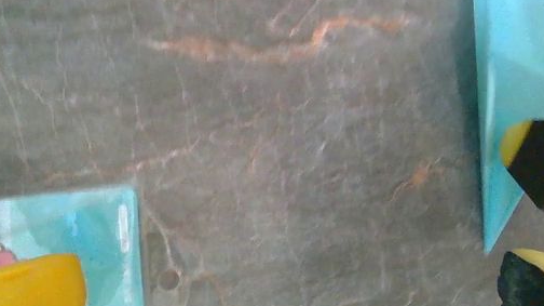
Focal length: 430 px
How close are the fingertips to the small pale blue card near [105, 233], distance-wise in m?
=> 0.098 m
